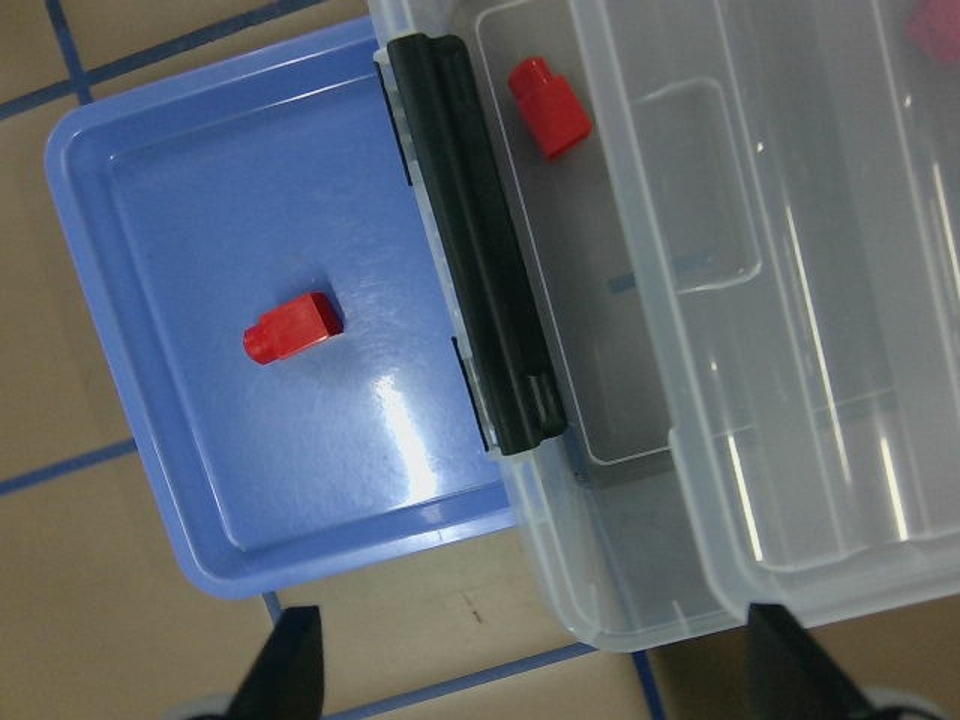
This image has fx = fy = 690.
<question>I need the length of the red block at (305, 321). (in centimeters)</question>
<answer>approx. 6.2 centimeters</answer>
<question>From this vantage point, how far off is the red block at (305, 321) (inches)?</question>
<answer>approx. 17.6 inches</answer>
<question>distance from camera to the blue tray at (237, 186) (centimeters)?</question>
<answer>approx. 46.4 centimeters</answer>
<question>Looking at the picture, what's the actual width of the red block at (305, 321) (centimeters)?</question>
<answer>approx. 3.1 centimeters</answer>
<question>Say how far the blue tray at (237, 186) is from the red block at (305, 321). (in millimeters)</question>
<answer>approx. 105 millimeters</answer>
